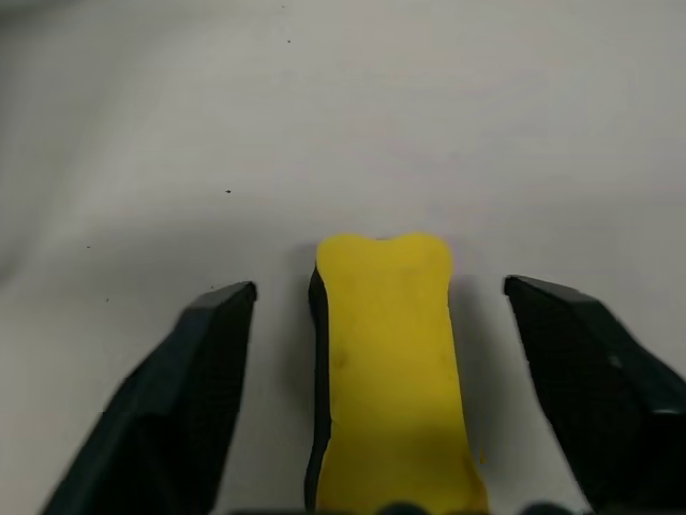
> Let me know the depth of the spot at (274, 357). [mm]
112 mm
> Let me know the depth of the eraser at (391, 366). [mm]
94 mm
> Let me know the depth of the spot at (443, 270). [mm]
110 mm
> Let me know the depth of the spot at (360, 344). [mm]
96 mm
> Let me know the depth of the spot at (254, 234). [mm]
130 mm
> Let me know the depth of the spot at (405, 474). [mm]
84 mm
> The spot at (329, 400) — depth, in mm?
91 mm
